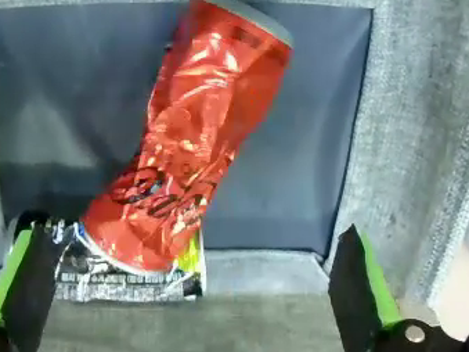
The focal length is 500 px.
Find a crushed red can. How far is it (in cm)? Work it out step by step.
Position in the image: (224, 63)
Opposite edges: (147, 118), (231, 160)
Size in the image = √((231 − 147)² + (160 − 118)²) = 94 px
True size ≈ 4.3 cm
Distance from the camera = focal length × true size / size in the image = 500 × 4.3 / 94 = 22.9 cm
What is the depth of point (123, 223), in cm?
23.6
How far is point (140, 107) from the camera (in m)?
0.268
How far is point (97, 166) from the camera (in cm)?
28.4
